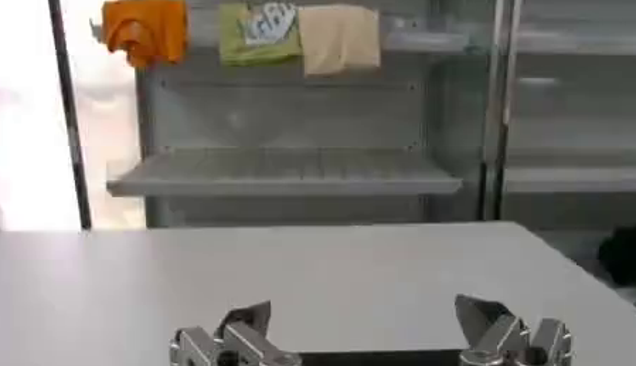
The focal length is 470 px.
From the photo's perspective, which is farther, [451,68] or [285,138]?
[285,138]

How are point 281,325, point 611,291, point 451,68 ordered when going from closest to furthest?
point 281,325 → point 611,291 → point 451,68

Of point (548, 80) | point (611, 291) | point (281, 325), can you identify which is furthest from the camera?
point (548, 80)

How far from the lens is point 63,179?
72.49 inches

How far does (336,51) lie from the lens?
3.776ft

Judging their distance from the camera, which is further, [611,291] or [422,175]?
[422,175]

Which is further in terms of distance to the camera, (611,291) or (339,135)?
(339,135)

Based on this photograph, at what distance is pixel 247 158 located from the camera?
4.806ft

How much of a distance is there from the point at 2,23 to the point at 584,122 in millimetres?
2059

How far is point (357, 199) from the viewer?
158.5cm

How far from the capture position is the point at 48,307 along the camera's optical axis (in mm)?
457

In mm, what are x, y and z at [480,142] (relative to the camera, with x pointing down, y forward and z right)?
(-99, 1131, 401)

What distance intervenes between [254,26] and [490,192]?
0.695 metres

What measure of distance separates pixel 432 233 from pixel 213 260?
0.993 ft

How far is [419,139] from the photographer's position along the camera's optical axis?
1.585 m

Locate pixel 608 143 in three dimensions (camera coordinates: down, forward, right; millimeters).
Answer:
(-142, 1615, 1047)

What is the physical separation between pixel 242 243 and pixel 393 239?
201 millimetres

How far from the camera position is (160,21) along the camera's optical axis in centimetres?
112.9

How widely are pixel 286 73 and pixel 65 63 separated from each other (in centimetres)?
65.7

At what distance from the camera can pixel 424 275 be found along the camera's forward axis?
51.6cm

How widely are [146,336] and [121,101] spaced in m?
1.526

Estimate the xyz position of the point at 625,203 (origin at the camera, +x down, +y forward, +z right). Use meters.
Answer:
(0.073, 1.630, 1.130)

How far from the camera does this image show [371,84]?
5.080ft
